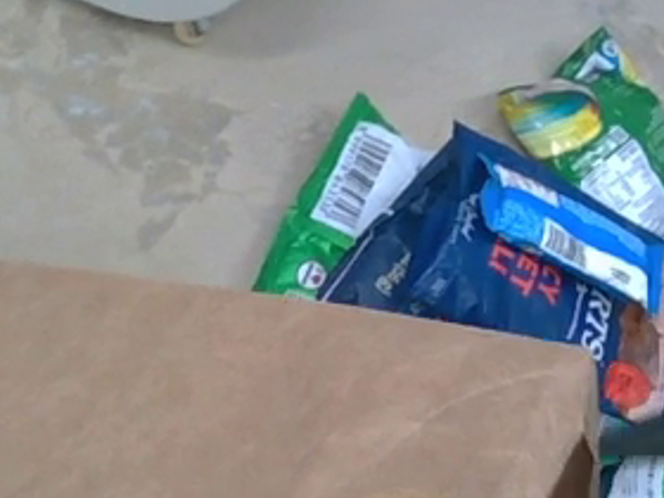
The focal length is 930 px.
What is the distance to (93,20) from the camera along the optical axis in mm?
592

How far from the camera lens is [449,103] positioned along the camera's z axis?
2.142 ft

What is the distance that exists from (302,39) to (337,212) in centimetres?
14.4

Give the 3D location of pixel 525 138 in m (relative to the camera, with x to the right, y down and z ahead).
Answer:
(0.130, -0.072, 0.628)

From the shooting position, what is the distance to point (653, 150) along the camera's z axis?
25.64 inches

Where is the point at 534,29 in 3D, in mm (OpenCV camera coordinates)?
(154, -164, 717)

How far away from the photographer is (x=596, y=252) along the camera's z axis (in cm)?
51.9

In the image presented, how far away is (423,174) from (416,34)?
0.163 meters

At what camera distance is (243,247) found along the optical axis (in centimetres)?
54.8

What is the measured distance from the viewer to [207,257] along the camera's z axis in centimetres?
53.7

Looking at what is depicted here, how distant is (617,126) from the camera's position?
2.100 feet

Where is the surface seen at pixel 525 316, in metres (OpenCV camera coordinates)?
(0.104, 0.037, 0.493)

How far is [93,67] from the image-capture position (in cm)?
57.5

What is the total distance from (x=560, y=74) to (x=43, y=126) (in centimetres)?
36.0

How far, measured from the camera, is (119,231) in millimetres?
528
